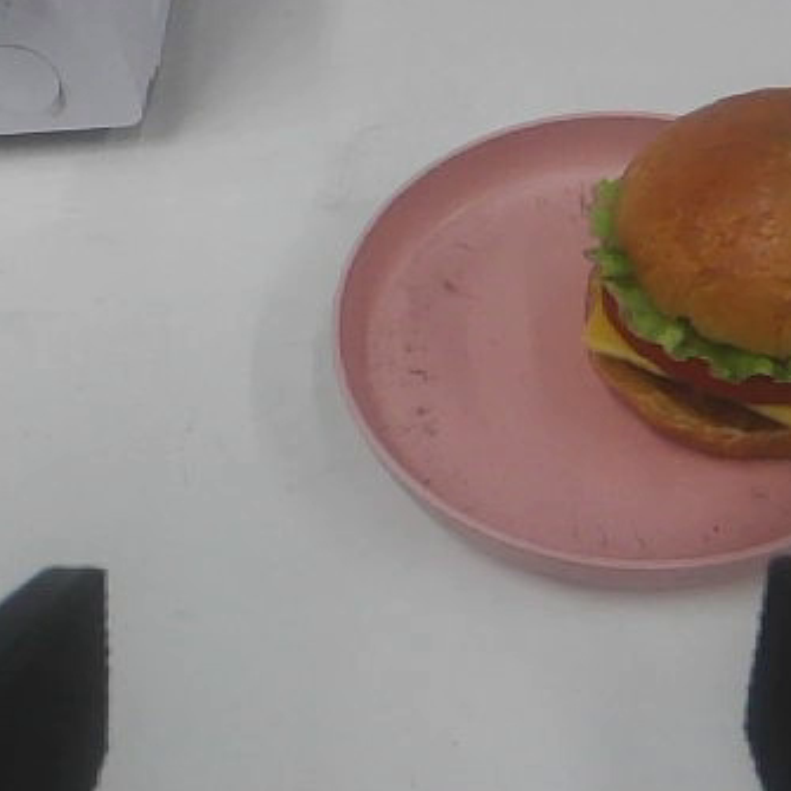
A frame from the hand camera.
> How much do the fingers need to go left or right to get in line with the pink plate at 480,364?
Right: 2.5 centimetres
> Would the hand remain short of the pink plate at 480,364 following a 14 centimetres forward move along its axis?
Yes
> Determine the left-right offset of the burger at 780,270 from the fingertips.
Right: 10.6 centimetres
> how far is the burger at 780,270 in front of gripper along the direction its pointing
Approximately 22.3 centimetres
